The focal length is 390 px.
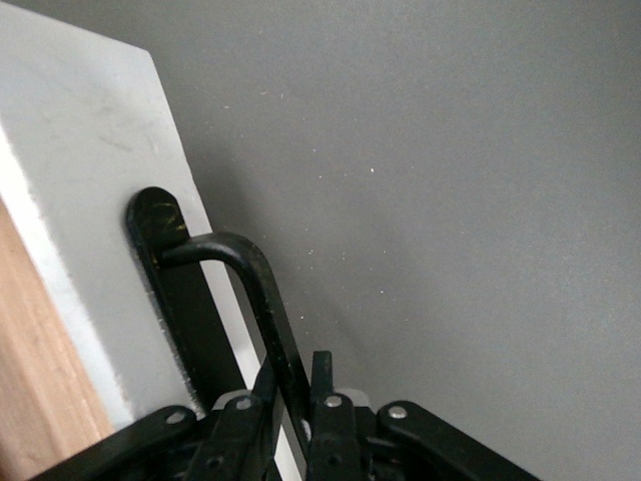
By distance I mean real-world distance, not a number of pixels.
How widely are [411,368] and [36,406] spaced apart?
10.19 inches

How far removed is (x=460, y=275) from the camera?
302 mm

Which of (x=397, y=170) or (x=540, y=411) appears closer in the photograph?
(x=397, y=170)

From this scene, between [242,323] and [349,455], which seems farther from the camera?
[242,323]

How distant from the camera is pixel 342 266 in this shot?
0.309 meters

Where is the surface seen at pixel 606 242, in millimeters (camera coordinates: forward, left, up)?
(285, -210, 2)

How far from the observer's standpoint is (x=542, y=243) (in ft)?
0.950

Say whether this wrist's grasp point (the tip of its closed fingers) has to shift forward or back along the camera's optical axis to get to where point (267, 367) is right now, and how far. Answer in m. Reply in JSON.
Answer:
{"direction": "back", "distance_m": 0.019}

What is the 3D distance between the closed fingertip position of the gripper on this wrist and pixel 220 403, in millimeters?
40

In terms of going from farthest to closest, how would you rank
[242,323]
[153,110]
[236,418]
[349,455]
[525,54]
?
[525,54] > [242,323] > [153,110] > [236,418] > [349,455]

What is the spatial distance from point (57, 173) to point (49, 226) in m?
0.015

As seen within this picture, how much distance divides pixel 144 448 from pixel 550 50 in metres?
0.307

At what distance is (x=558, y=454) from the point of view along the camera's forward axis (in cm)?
34.2

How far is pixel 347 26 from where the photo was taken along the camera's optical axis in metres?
0.259

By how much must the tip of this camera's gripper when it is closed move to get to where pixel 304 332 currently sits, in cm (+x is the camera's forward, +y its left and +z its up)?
(16.4, 0.5, -1.1)

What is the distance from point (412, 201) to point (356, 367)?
0.149 m

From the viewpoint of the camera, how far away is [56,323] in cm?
18.8

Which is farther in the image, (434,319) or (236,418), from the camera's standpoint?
(434,319)

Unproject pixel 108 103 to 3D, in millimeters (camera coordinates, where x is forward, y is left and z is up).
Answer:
(127, 71, 47)

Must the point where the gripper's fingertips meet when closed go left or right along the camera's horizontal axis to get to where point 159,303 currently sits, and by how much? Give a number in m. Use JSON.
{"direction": "left", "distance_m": 0.042}

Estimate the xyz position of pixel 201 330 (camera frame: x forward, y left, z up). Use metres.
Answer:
(0.140, 0.044, -0.031)

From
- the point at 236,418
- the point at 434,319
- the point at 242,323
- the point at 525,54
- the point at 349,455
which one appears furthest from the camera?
the point at 434,319

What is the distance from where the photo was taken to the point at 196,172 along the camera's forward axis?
0.974 feet

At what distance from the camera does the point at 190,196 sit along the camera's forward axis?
0.162 metres

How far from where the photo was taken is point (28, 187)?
9.2 centimetres

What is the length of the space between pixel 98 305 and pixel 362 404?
0.469ft
